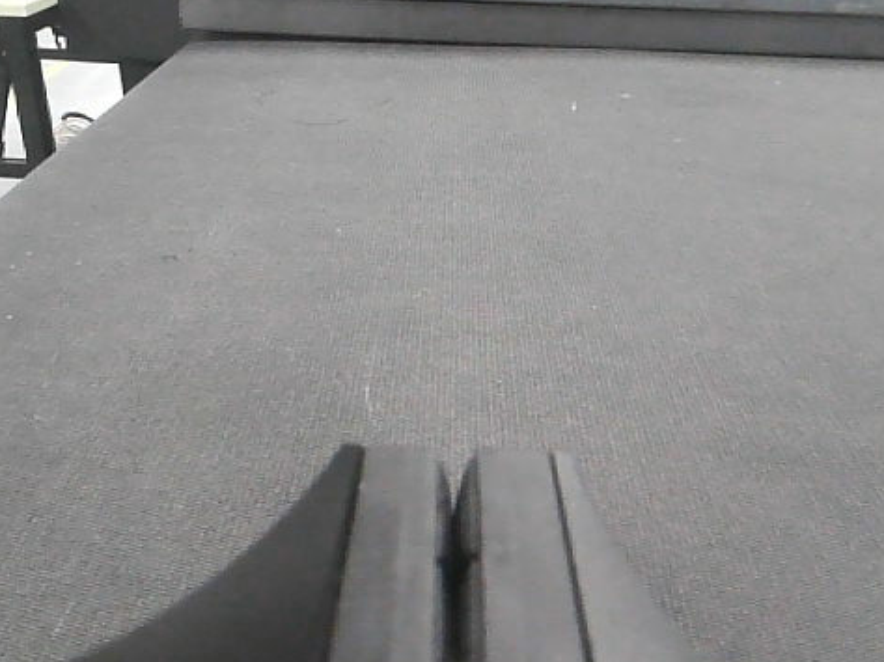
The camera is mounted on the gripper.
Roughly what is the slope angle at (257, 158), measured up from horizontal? 0°
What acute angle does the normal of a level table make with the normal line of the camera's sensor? 62°
